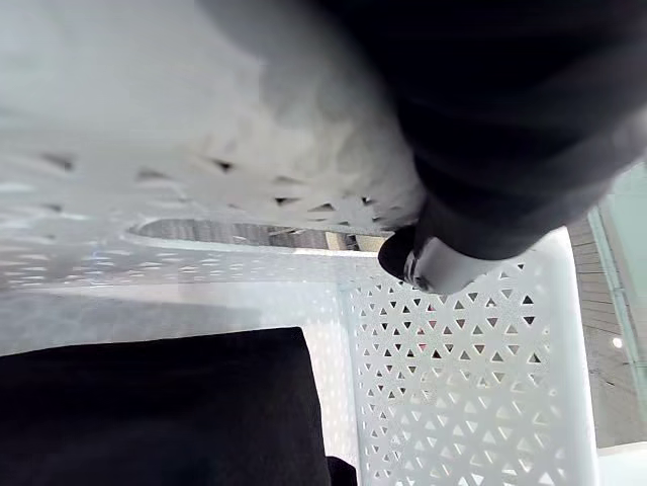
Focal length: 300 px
What distance is point (300, 91) from the camera at? (in centimetres) 4.4 cm
Okay, point (174, 27) versus point (354, 394): which one's closer to the camera? point (174, 27)
Please compute the straight-line distance between point (327, 173) and point (521, 319). (in centimetres) 13.9 cm
In three-dimensional space, how far apart are point (458, 314) and point (174, 27)? (in centimetres) 18.1 cm
Compute the depth of point (327, 173) in camera coordinates. (in centimetres) 6.1 cm
Between point (521, 319) and point (458, 314), which is nearer the lens? point (521, 319)
